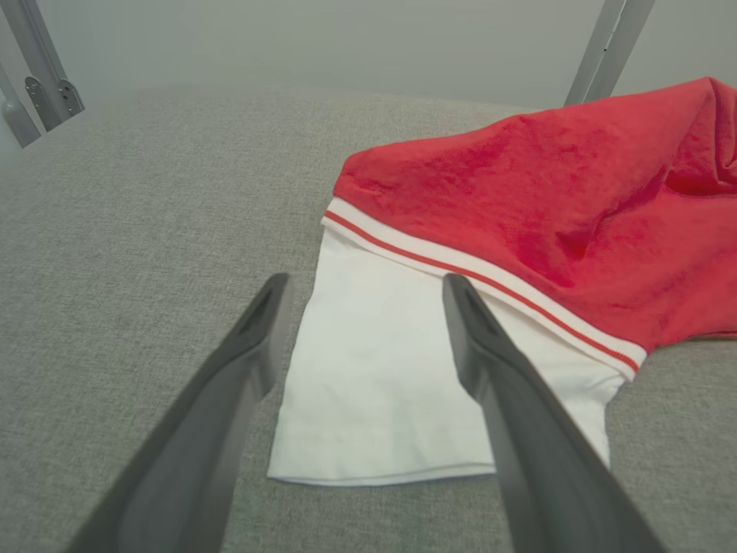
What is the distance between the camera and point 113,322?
0.167m

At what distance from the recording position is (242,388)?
0.242 ft

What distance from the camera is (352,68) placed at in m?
0.653

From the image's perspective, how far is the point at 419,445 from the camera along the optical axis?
144 mm

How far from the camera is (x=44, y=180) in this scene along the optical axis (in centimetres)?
24.5

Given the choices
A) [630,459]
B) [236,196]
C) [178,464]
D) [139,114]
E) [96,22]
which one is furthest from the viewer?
[96,22]

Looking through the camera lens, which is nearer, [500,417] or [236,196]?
[500,417]

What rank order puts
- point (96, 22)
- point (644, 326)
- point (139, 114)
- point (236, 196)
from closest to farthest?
point (644, 326), point (236, 196), point (139, 114), point (96, 22)

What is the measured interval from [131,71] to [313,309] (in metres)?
0.762

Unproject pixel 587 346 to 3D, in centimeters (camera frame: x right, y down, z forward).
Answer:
(9.5, 3.1, 16.6)

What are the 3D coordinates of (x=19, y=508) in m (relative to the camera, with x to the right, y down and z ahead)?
(-0.121, 0.081, 0.122)

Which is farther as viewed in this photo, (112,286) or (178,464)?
(112,286)

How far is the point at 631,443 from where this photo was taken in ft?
0.489

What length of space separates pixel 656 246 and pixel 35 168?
0.407 meters

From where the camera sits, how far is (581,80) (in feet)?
2.113

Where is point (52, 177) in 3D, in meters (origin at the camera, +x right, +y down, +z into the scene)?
(-0.223, -0.070, 0.248)

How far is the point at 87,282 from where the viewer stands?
0.181 meters

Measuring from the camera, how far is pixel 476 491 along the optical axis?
13.7 centimetres

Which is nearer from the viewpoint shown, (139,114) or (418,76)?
(139,114)

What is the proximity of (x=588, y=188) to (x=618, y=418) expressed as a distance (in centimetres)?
11.2

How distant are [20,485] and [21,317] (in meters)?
0.079

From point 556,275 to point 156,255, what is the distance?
207 mm

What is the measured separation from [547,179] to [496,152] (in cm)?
3.0
